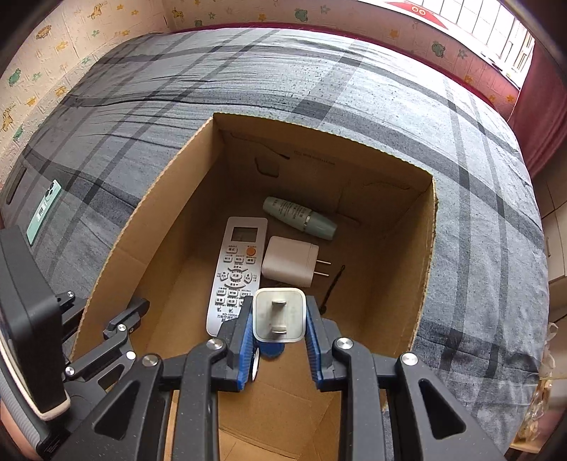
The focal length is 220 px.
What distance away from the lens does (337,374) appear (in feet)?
0.216

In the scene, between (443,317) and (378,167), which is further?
(443,317)

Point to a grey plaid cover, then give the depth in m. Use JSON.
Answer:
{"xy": [247, 78], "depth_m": 0.391}

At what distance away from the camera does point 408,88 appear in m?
0.373

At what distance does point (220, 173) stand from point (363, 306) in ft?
0.712

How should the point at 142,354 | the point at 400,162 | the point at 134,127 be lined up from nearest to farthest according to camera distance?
the point at 400,162 → the point at 142,354 → the point at 134,127

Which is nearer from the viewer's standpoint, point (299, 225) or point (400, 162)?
point (400, 162)

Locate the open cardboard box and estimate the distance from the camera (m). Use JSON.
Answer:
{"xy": [423, 270], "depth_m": 0.123}

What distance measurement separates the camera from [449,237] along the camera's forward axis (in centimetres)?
24.2

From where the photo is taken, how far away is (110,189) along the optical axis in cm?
28.9

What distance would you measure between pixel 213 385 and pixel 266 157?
20.7 centimetres

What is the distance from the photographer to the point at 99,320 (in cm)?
12.6

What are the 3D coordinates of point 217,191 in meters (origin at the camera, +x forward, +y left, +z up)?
(0.246, 0.073, 0.065)

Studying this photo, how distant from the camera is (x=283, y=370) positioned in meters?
0.195

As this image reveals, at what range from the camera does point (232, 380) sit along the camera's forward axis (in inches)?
2.47

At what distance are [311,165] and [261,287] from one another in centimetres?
13.2

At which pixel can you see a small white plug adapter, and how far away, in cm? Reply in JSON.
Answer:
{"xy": [279, 314], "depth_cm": 10.2}

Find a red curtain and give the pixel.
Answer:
(538, 117)

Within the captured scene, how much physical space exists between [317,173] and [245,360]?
0.590 ft

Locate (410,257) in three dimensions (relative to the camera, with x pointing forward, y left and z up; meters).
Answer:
(0.154, -0.106, -0.009)

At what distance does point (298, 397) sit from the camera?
7.24 inches
